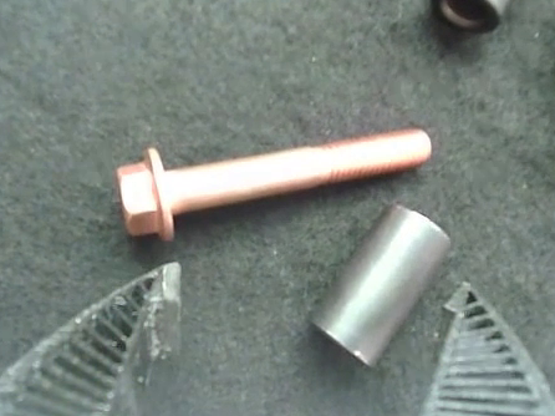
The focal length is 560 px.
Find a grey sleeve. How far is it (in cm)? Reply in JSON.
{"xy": [381, 283], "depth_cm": 13.7}
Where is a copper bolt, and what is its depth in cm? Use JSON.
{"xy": [269, 178], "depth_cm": 14.7}
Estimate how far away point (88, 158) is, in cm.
15.6
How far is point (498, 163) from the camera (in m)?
0.164
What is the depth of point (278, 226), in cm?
15.7
